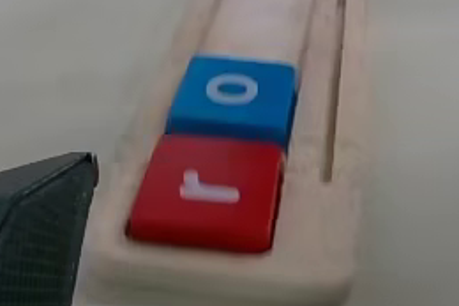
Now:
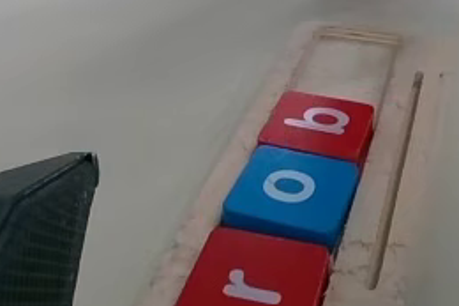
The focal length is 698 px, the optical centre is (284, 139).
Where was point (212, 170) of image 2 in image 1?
[162, 79]
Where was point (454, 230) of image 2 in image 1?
[404, 142]
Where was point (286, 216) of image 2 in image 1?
[233, 118]
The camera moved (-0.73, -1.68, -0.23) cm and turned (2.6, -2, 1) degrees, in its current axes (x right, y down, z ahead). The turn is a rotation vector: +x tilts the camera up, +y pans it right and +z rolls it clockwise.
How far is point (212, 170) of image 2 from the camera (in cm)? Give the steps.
In image 1: (162, 79)
Lens distortion: small
Corrected for the turn = (162, 79) rotated by (-2.6, 2, -1) degrees = (187, 113)
Disparity in y = 113 - 170 = -57 px
Pixels from centre = 113 - 139 = -26 px
Depth = (focal length * move down - pixels from centre * move ahead) / disparity = (698 * (-1.68) - (-26) * (-0.23)) / (-57) = (-1172.64 - 5.98) / (-57) = -1178.62 / (-57) = 20.7 cm
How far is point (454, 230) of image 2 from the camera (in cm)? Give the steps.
In image 1: (404, 142)
Lens distortion: small
Corrected for the turn = (404, 142) rotated by (-2.6, 2, -1) degrees = (430, 172)
Disparity in y = 172 - 230 = -58 px
Pixels from centre = 172 - 139 = 33 px
Depth = (focal length * move down - pixels from centre * move ahead) / disparity = (698 * (-1.68) - 33 * (-0.23)) / (-58) = (-1172.64 - (-7.59)) / (-58) = -1165.05 / (-58) = 20.1 cm
